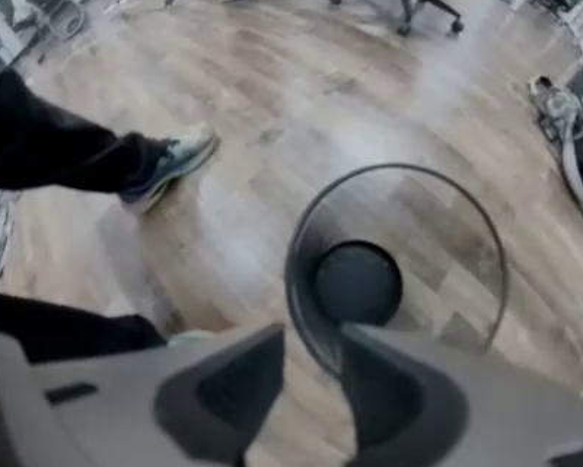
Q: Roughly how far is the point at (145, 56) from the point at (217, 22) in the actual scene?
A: My estimate is 36.5 centimeters.
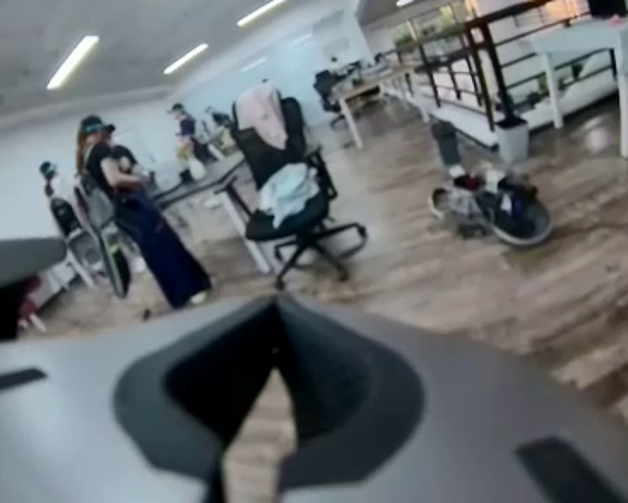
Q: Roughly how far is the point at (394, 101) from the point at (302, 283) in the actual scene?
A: My estimate is 427.3 centimeters.
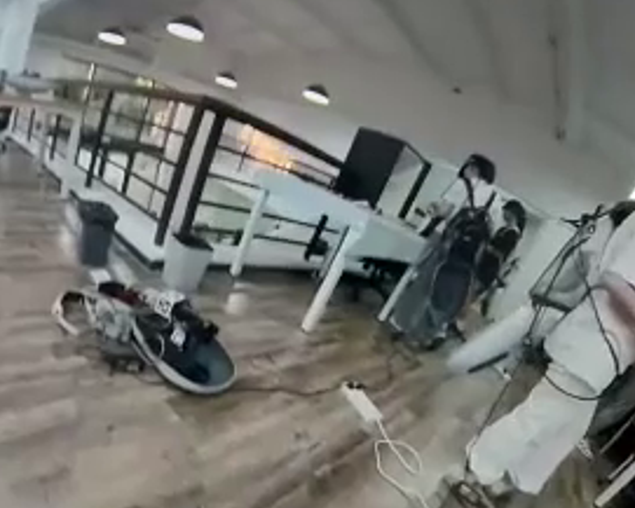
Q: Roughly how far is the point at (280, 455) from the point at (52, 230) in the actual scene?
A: My estimate is 190.2 centimeters.
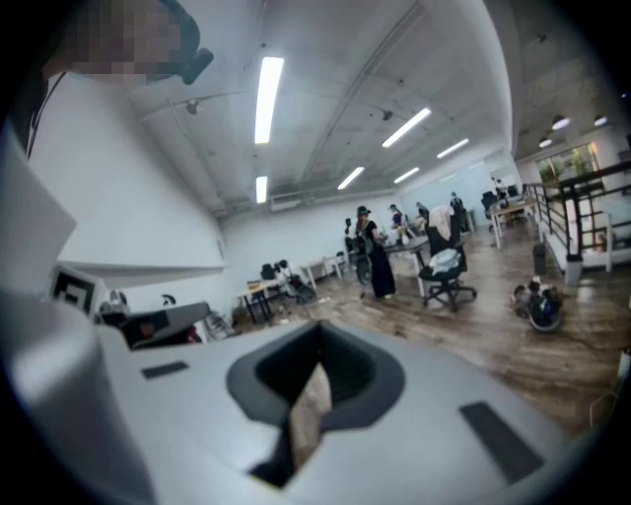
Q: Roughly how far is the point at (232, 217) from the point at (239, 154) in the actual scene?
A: My estimate is 270.6 centimeters.
